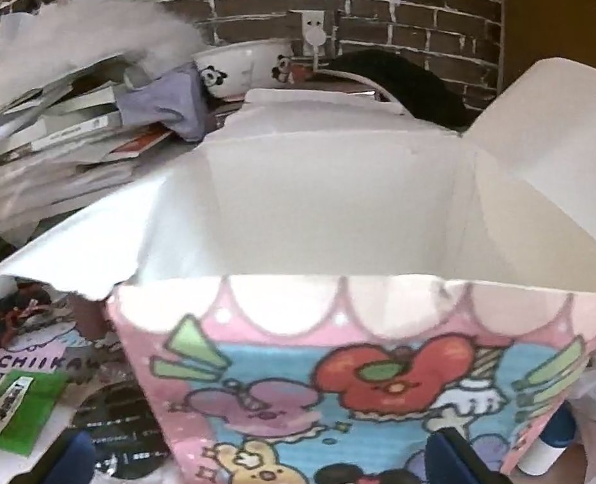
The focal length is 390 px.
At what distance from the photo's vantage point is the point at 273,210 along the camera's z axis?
0.749 feet

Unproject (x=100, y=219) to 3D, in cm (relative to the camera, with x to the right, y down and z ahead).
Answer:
(-7.3, -1.1, 13.4)

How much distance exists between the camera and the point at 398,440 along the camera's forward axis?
11.7 cm

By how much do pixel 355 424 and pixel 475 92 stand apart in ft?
2.460

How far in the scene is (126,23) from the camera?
0.450 meters

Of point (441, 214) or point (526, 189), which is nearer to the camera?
point (526, 189)

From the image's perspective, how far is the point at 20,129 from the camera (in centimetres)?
39.7

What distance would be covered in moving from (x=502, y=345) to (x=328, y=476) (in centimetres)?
8.4

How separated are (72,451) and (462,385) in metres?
0.110

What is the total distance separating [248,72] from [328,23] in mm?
339

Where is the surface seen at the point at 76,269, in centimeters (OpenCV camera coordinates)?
(-6.3, 0.6, 10.0)

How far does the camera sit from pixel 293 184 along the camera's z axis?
223 millimetres

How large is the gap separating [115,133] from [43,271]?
1.203 feet

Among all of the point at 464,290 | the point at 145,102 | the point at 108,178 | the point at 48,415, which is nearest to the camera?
the point at 464,290

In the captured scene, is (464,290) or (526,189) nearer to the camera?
(464,290)

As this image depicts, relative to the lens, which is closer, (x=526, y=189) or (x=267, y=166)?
(x=526, y=189)

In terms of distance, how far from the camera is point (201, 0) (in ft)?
1.933

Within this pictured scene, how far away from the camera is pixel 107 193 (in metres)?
0.366

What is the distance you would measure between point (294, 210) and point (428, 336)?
0.148 metres

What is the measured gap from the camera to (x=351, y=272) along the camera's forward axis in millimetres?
255

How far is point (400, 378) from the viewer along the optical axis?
0.100 meters

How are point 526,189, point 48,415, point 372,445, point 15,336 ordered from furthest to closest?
point 15,336 → point 48,415 → point 526,189 → point 372,445

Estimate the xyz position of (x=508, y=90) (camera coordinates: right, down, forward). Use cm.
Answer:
(12.1, -9.2, 19.2)
